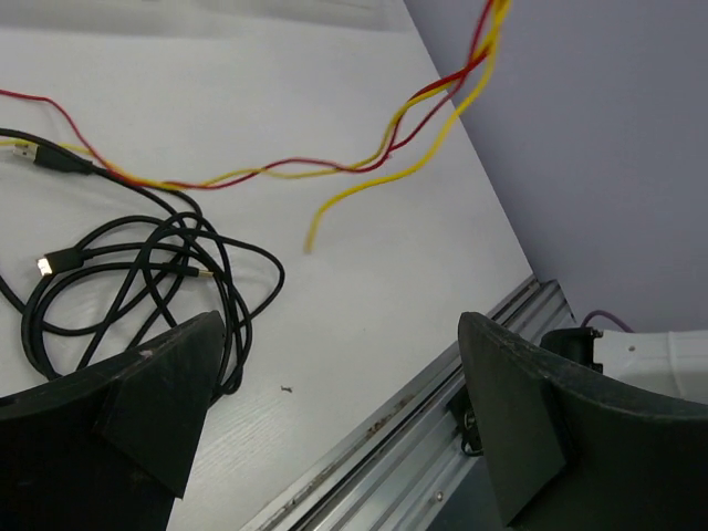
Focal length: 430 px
the point at column 474, row 70 camera depth	76.0 centimetres.
the point at column 175, row 450 depth value	11.1 centimetres.
nearer the camera, the point at column 92, row 23 or the point at column 128, row 417	The point at column 128, row 417.
direct distance the point at column 680, row 344–the point at column 3, row 193	57.7 centimetres.
camera depth of the point at column 680, row 344	40.8 centimetres.
Euclidean distance the point at column 128, row 417 to the point at column 194, row 284	28.9 centimetres.
camera proximity the point at column 194, row 284 vs the point at column 3, row 193	The point at column 3, row 193.
real distance the point at column 175, row 450 to the point at column 474, row 70	80.5 centimetres.
